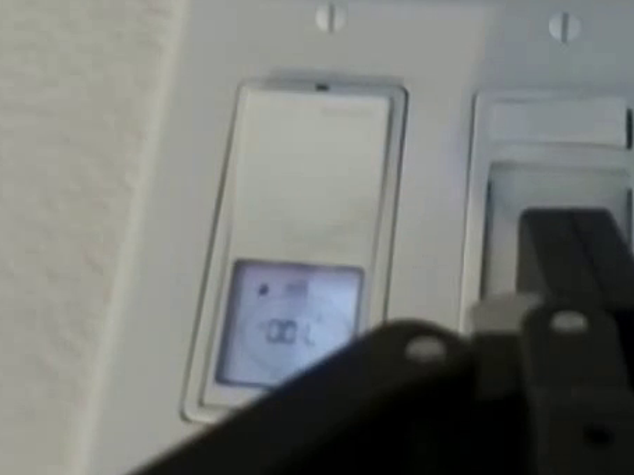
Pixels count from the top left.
Relative to the camera, the plate at x=442, y=48 sits at a depth of twenty centimetres.
The distance between the lens and the surface at x=353, y=123 is nineteen centimetres.
The surface at x=155, y=107 and the plate at x=442, y=48 are six centimetres apart.
Of the surface at x=364, y=343 and the surface at x=577, y=195, the one with the larger depth is the surface at x=577, y=195.
The surface at x=53, y=197 has a depth from the camera of twenty centimetres.
Taking depth into account, the surface at x=353, y=123 and the surface at x=364, y=343 are eight centimetres apart.
From the viewpoint of this photo, the surface at x=155, y=107 is twenty centimetres away.
